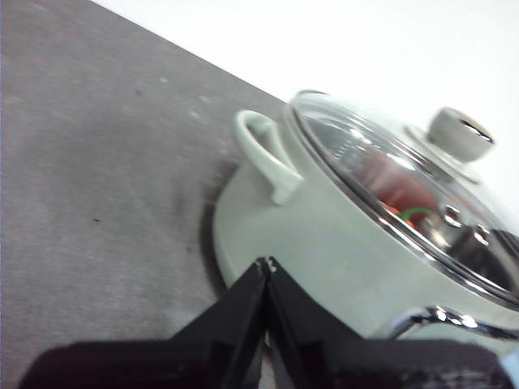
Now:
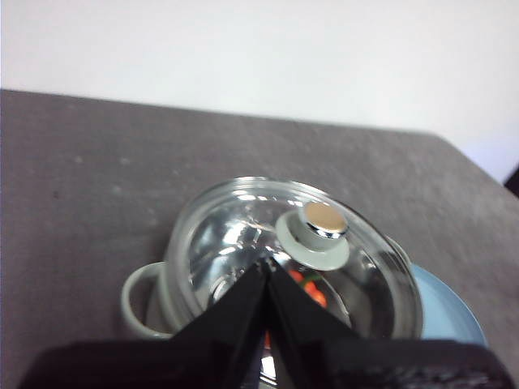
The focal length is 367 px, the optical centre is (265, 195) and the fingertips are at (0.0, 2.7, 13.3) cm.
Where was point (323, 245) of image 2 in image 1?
[472, 147]
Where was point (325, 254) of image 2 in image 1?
[460, 165]
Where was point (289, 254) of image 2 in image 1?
[417, 156]
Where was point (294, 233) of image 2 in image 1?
[432, 133]
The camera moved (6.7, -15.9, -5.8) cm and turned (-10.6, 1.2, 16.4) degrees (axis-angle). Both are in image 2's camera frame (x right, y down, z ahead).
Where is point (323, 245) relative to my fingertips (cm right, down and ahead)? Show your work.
Match in image 1: (472, 147)
Lens distortion: small
Corrected for the turn = (472, 147) rotated by (10.6, -1.2, -16.4) degrees = (441, 18)
Shift in y = 18 - 245 = -227 px
Pixels from centre = 18 - 195 = -177 px
Depth = (focal length * move down - pixels from centre * move ahead) / shift = (367 * (-15.9) - (-177) * (-5.8)) / (-227) = (-5835.3 - 1026.6) / (-227) = -6861.9 / (-227) = 30.2 cm
Right of the camera = (x - centre x) * depth / focal length = (323 - 265) * 30.2 / 367 = 4.8 cm
Down from the camera = (y - centre y) * depth / focal length = (245 - 195) * 30.2 / 367 = 4.1 cm
Offset = (right, down, depth) - fingertips = (4.8, 4.1, 30.2) - (0.0, 2.7, 13.3) = (4.8, 1.4, 16.9) cm
Would closing now pinch that exact spot? no
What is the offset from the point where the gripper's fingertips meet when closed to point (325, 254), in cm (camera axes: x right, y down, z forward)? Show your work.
Match in image 1: (460, 165)
Lens distortion: small
Corrected for the turn = (460, 165) rotated by (10.6, -1.2, -16.4) degrees = (432, 41)
Shift in y = 41 - 254 = -213 px
Pixels from centre = 41 - 195 = -154 px
Depth = (focal length * move down - pixels from centre * move ahead) / shift = (367 * (-15.9) - (-154) * (-5.8)) / (-213) = (-5835.3 - 893.2) / (-213) = -6728.5 / (-213) = 31.6 cm
Right of the camera = (x - centre x) * depth / focal length = (325 - 265) * 31.6 / 367 = 5.2 cm
Down from the camera = (y - centre y) * depth / focal length = (254 - 195) * 31.6 / 367 = 5.1 cm
Offset = (right, down, depth) - fingertips = (5.2, 5.1, 31.6) - (0.0, 2.7, 13.3) = (5.2, 2.4, 18.3) cm
Would closing now pinch that exact spot? no
